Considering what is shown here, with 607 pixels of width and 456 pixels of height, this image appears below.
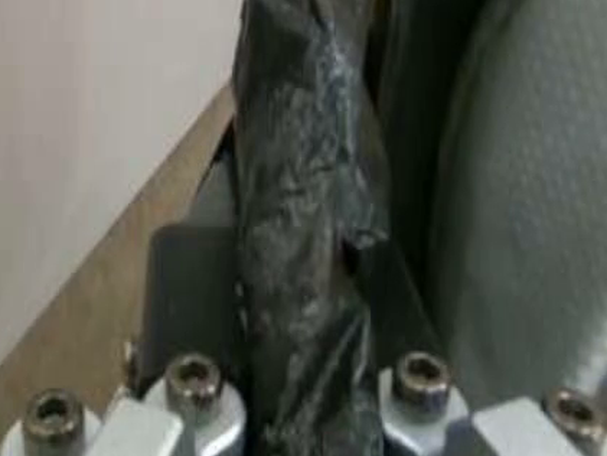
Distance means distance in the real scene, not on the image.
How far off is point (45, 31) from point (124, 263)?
25.4cm

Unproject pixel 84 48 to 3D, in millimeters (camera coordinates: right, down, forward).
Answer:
(-140, -86, 431)

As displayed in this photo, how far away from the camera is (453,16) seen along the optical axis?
0.176m

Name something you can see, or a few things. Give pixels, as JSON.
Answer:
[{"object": "black bag", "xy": [315, 273]}]

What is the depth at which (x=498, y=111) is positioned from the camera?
0.181 meters

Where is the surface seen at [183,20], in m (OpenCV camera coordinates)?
(-0.099, -0.127, 0.567)

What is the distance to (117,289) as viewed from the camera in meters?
0.596

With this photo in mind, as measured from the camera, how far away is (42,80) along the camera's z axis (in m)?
0.402

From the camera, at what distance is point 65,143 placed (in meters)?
0.468

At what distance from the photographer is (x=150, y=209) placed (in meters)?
0.642

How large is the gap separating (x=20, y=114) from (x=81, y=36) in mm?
54

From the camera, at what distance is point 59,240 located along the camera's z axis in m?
0.533

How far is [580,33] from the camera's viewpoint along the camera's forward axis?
166 mm
